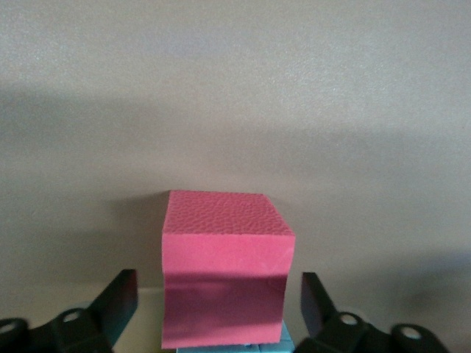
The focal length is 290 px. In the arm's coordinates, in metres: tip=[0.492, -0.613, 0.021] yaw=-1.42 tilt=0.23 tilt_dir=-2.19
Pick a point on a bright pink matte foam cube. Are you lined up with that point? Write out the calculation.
Bright pink matte foam cube: pixel (228, 243)
Going straight down, the gripper lands at: (219, 287)
Gap right in the picture ≈ 0.001 m
Gap up in the picture ≈ 0.045 m
Picture right, in the arm's axes = (cos(yaw), sin(yaw)) = (cos(-1.42), sin(-1.42)) = (0.150, -0.989)
Picture up, in the arm's axes = (-sin(yaw), cos(yaw)) = (0.989, 0.150)
Move = gap right × picture right + gap up × picture up = 0.001 × (0.150, -0.989) + 0.045 × (0.989, 0.150) = (0.045, 0.006) m
Target = tip + move = (0.492, -0.613) + (0.045, 0.006) = (0.537, -0.607) m
Length of the move = √(0.045² + 0.006²) = 0.045 m
Lined up (within 0.02 m)? 0.045 ≥ 0.02, so no
